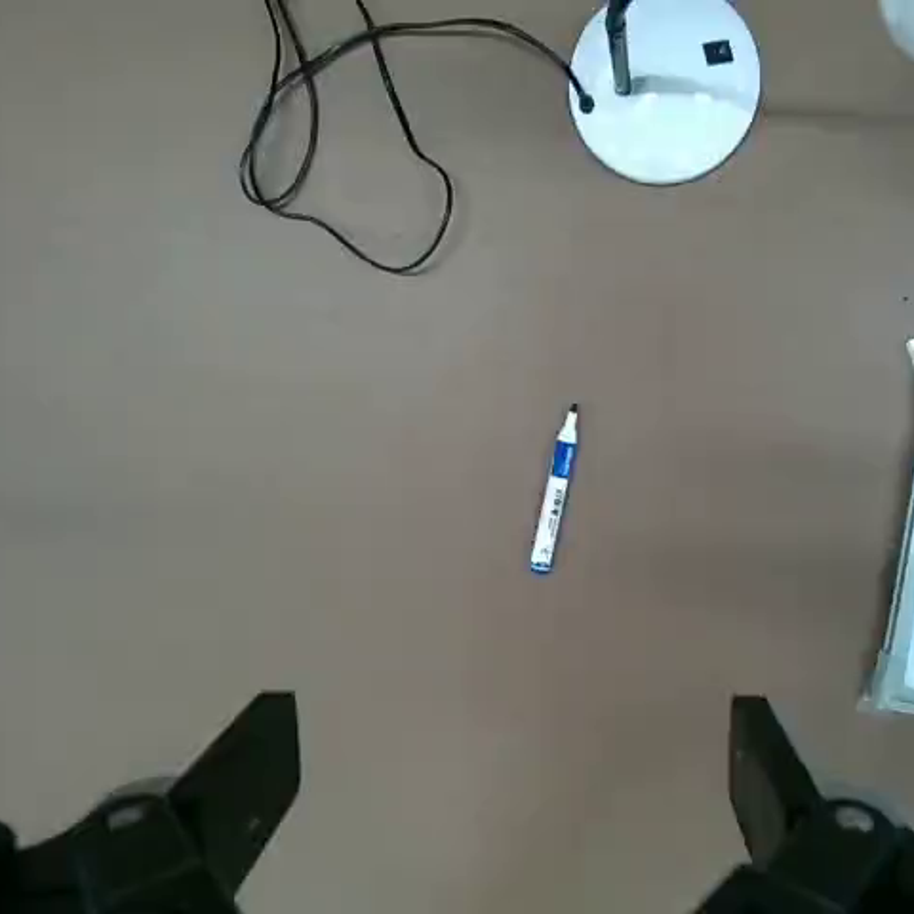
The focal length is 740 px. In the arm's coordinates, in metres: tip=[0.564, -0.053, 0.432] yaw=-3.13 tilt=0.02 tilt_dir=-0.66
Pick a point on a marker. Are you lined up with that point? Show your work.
Marker: pixel (555, 494)
Spot straight below the gripper: (565, 471)
Error right in the picture ≈ -0.008 m
Error up in the picture ≈ -0.017 m
Picture right, in the arm's axes = (cos(yaw), sin(yaw)) = (cos(-3.13), sin(-3.13)) = (-1.000, -0.012)
Picture up, in the arm's axes = (-sin(yaw), cos(yaw)) = (0.012, -1.000)
Move = error right × picture right + error up × picture up = -0.008 × (-1.000, -0.012) + (-0.017) × (0.012, -1.000) = (0.008, 0.017) m
New position = tip + move = (0.564, -0.053) + (0.008, 0.017) = (0.572, -0.036) m
Length of the move = √(0.008² + 0.017²) = 0.019 m
Lined up (within 0.02 m)? 0.019 < 0.02, so yes
